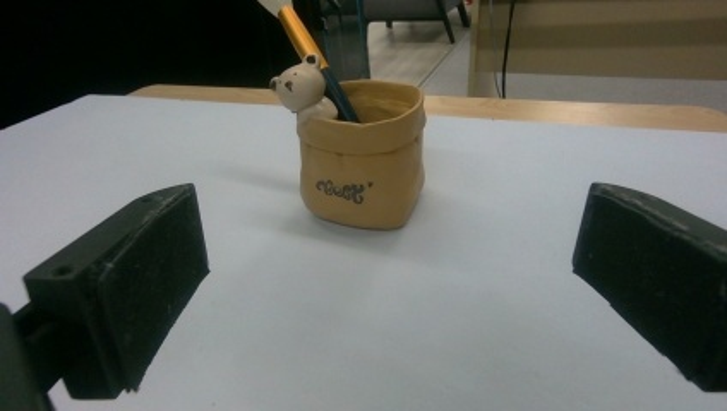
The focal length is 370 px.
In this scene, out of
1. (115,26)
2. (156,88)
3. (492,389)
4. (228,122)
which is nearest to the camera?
(492,389)

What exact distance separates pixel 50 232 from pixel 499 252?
1.091 feet

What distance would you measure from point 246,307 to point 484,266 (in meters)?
0.14

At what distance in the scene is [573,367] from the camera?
0.16 meters

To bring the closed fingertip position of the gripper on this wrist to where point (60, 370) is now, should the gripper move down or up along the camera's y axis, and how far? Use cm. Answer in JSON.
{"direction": "down", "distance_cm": 1.9}

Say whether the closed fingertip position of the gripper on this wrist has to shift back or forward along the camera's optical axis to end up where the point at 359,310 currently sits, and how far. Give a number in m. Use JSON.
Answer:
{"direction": "forward", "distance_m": 0.084}

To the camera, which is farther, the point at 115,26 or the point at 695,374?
the point at 115,26

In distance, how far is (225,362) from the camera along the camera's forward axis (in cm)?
18.1

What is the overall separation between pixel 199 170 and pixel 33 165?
0.21m

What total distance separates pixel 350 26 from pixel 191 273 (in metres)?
2.04

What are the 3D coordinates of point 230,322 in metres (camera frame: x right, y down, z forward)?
(-0.071, 0.063, 0.200)

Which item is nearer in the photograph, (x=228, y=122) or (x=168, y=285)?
(x=168, y=285)

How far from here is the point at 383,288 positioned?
0.679 ft

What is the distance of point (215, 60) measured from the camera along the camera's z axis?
150.2cm

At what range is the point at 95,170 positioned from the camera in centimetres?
36.6

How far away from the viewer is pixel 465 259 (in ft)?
0.71

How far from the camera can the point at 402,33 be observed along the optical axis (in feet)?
11.78

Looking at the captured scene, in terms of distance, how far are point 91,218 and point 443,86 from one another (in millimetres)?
2289

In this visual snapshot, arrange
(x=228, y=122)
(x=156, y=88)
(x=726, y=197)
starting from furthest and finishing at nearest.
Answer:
(x=156, y=88) > (x=228, y=122) > (x=726, y=197)

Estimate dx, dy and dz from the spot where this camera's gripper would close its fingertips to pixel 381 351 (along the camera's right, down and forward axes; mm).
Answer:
(0, 63, 64)

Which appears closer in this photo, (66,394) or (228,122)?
(66,394)

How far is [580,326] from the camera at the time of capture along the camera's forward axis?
0.17m

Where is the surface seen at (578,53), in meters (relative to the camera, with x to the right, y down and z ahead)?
(0.762, -0.536, 1.308)

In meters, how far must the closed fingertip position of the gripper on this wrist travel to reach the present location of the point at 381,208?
0.12

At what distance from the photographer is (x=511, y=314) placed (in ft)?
0.60

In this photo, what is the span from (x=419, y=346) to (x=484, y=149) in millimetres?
194

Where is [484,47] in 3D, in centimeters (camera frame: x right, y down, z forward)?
(46.7, -60.9, 142.6)
